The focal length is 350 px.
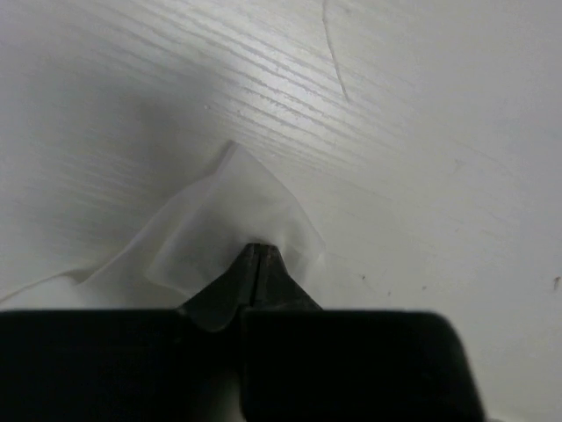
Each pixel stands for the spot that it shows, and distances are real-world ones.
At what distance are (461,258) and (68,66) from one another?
0.628 feet

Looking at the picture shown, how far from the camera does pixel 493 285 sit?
187 mm

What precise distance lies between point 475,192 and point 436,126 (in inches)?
1.62

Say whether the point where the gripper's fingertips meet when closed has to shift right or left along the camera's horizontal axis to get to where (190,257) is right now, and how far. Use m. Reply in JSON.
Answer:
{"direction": "left", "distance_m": 0.030}

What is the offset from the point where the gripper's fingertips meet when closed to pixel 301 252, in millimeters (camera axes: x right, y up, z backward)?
(18, 0, -5)

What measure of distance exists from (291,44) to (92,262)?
0.115 metres

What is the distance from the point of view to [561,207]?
179 millimetres

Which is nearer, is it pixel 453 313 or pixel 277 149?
pixel 277 149

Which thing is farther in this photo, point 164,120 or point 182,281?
point 182,281

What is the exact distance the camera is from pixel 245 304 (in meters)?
0.084

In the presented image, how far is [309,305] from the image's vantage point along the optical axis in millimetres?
83

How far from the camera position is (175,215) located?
0.454 ft

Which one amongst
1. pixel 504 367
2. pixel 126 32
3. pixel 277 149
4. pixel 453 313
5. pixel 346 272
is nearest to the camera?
pixel 126 32

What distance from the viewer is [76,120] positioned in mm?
120

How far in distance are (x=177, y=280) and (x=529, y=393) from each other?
0.243 m

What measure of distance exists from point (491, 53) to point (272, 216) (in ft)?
0.376

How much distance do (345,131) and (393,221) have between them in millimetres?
49

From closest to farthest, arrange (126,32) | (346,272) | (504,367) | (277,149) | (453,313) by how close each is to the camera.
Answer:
(126,32) → (277,149) → (346,272) → (453,313) → (504,367)

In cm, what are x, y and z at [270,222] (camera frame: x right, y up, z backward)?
(-0.2, -0.4, -14.7)

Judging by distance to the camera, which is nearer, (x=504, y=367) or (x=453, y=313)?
(x=453, y=313)

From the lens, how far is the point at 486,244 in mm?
177

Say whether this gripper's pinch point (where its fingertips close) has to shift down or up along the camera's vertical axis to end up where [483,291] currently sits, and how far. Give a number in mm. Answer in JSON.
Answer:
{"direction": "down", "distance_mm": 26}

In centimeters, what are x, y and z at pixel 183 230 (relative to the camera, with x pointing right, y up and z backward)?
(-3.7, -0.7, -14.1)

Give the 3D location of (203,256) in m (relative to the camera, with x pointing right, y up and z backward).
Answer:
(-0.030, -0.018, -0.146)

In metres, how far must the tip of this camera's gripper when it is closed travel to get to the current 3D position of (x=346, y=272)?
0.044

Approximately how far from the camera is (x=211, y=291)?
3.65 inches

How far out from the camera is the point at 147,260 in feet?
0.468
